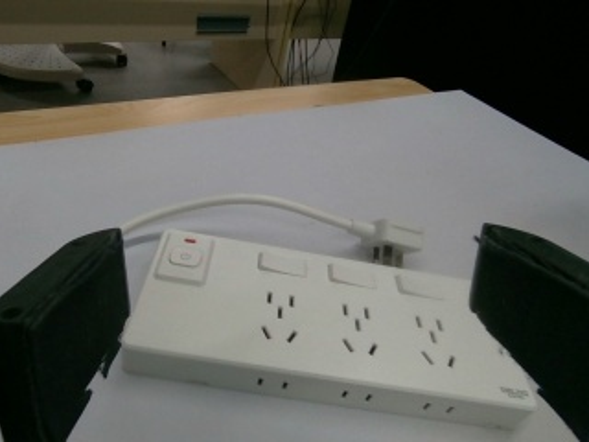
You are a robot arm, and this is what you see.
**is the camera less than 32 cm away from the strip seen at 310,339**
yes

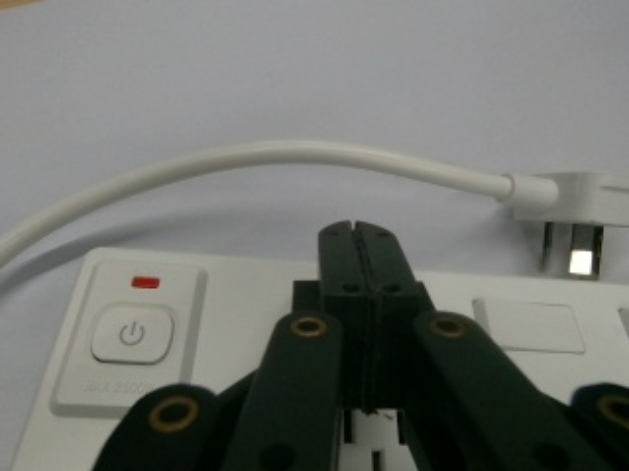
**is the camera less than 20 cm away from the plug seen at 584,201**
yes

